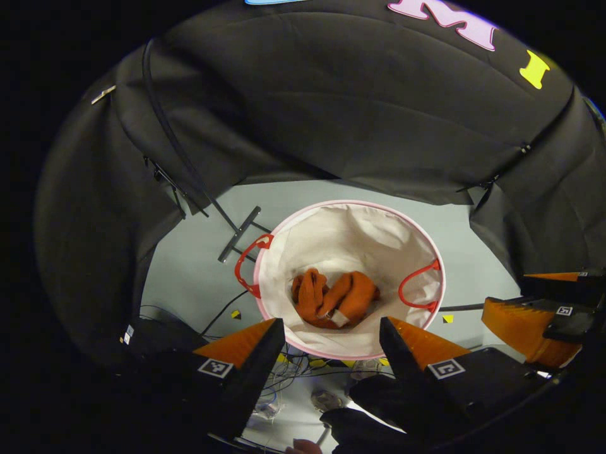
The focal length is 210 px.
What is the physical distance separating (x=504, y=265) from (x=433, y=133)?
0.93 m

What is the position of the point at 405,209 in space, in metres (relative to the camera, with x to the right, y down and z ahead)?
(0.495, -0.102, 0.886)

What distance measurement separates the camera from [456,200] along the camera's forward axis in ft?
2.78

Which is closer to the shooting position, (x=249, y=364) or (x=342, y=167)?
(x=249, y=364)

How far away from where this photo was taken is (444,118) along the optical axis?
1.556 feet

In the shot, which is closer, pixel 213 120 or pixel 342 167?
pixel 213 120

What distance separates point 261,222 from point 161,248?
589 mm

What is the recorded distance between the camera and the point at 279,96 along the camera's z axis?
1.708 ft

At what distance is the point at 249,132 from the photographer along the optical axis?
2.242 ft

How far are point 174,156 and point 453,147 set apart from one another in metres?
1.16

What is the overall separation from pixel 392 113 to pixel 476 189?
81.1 centimetres

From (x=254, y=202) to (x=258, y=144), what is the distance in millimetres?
325

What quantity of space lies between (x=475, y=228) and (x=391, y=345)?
1079 mm

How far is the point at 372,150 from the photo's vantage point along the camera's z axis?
705 mm

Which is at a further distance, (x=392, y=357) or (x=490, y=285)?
(x=490, y=285)

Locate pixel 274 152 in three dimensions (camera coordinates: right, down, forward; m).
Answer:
(-0.126, -0.353, 0.789)

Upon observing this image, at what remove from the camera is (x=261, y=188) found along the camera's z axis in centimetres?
99.7

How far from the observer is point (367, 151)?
2.347ft

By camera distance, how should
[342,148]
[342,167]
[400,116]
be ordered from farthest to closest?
[342,167] > [342,148] > [400,116]

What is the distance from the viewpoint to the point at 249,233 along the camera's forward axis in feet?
2.90

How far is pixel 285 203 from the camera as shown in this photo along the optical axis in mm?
946

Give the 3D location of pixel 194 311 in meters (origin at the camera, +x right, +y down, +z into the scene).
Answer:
(-0.484, 0.404, 0.710)

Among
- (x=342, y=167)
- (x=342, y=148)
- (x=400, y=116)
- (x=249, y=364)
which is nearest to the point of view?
(x=249, y=364)
